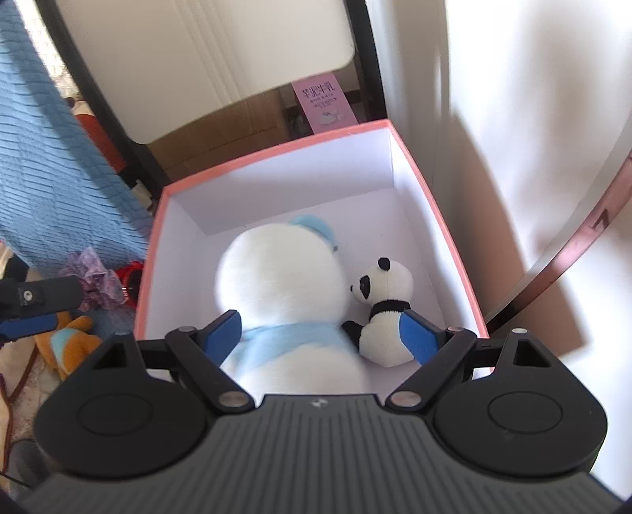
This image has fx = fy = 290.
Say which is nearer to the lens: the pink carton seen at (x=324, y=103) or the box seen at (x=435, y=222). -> the box
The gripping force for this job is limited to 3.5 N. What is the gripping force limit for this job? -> The gripping force limit is 3.5 N.
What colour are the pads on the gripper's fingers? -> Blue
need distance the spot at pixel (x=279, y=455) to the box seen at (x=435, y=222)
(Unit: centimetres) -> 23 centimeters
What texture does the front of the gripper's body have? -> Fine parallel ridges
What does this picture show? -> A black gripper is held over an open box containing two soft toys, with a wall on the right and fabric on the left.
